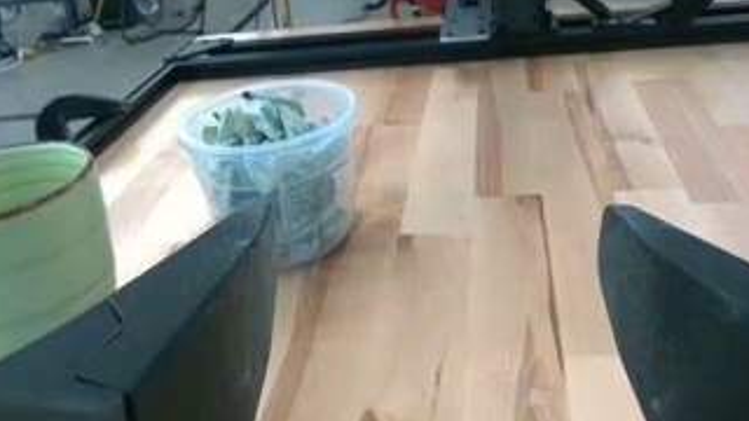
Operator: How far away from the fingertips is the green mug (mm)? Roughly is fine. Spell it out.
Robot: Two hundred forty-nine millimetres.
